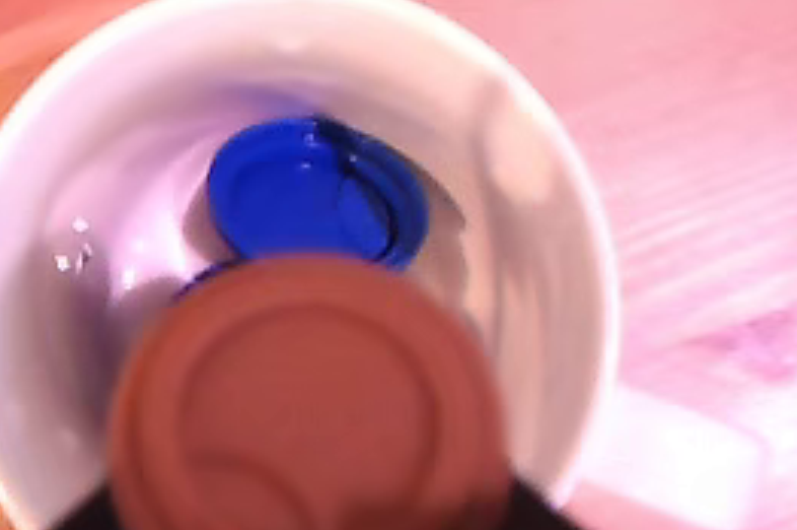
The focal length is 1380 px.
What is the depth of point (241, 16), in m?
0.181
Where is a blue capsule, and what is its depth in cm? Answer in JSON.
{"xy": [314, 196], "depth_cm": 23.5}
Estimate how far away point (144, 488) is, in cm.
9.7
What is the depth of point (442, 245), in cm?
23.8
